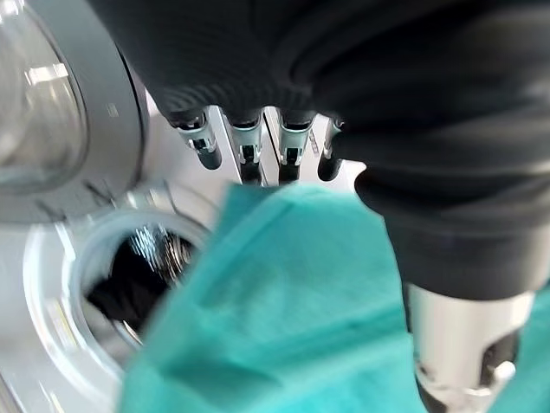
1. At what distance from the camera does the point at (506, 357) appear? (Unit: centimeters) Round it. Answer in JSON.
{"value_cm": 8}
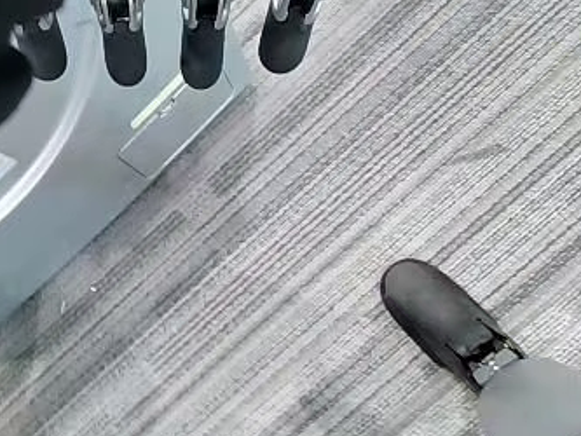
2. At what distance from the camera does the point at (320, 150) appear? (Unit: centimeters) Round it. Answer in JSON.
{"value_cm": 59}
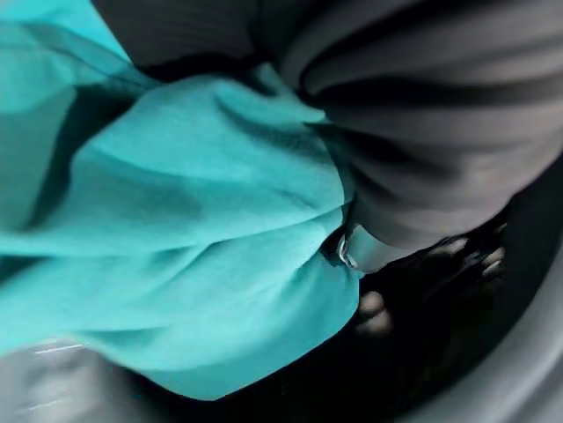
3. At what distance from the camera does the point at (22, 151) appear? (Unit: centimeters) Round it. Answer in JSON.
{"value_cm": 9}
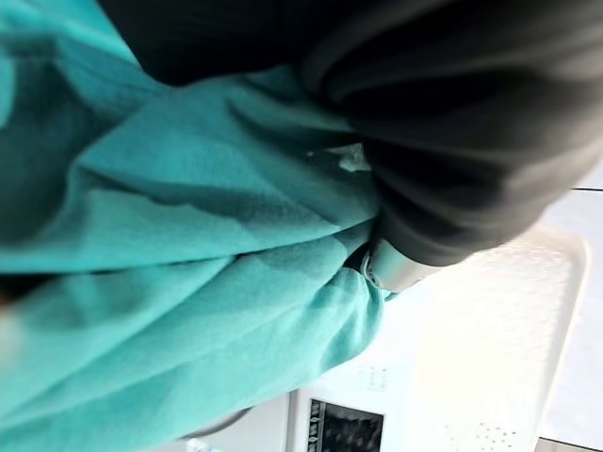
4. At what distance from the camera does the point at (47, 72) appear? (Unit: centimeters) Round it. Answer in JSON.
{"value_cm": 9}
